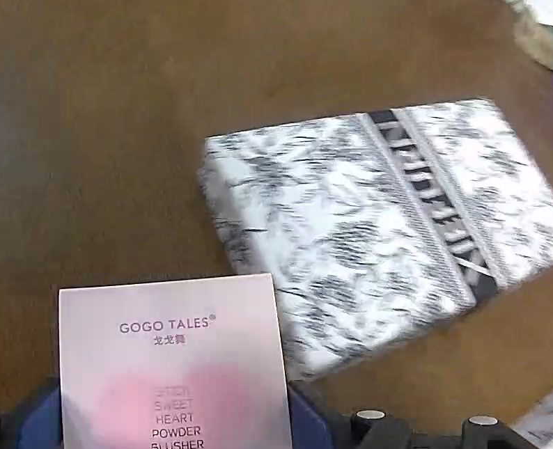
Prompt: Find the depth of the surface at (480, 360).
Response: about 33.1 cm

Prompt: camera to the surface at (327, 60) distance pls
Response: about 44.8 cm

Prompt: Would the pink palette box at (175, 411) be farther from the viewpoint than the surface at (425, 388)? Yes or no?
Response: no

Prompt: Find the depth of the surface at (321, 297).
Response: about 27.9 cm

